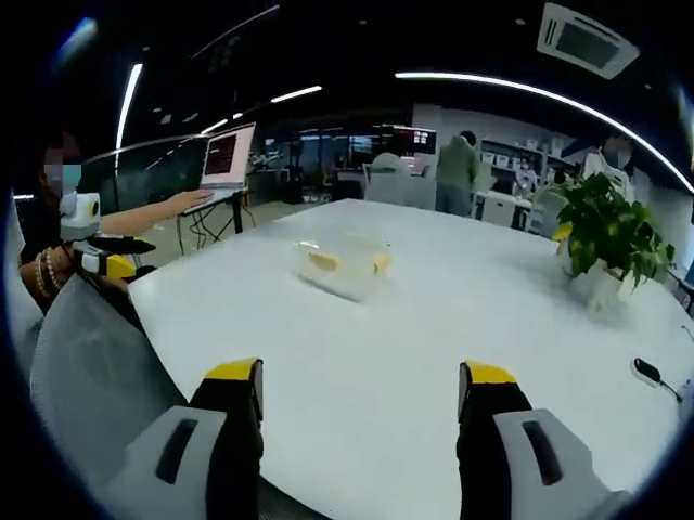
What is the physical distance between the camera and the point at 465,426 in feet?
0.22

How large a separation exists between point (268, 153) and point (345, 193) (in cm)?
230.7

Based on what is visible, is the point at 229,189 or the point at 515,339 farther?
the point at 229,189

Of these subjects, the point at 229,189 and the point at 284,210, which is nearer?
the point at 229,189

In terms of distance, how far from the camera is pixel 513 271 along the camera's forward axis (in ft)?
1.73

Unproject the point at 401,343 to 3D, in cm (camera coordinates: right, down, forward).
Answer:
(6.6, 11.5, 30.9)

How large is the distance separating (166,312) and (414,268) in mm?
552

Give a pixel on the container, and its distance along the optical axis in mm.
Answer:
(342,265), 404 mm

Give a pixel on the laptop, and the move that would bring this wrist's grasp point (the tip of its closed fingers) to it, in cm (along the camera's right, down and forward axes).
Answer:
(228, 157), offset (-51.1, -47.1, 60.2)

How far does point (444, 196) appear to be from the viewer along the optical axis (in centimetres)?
252.5

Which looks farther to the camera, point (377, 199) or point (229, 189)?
point (377, 199)

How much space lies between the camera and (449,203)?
2.50 m

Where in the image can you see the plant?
(607,238)

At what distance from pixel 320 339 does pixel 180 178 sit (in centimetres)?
594.0

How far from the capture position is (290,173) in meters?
5.13

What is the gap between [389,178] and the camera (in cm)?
153.6

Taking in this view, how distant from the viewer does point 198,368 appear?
233 mm

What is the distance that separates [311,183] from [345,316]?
522.7 centimetres

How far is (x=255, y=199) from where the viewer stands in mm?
4799

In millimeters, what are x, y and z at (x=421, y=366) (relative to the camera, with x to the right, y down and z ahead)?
(86, 135, 269)
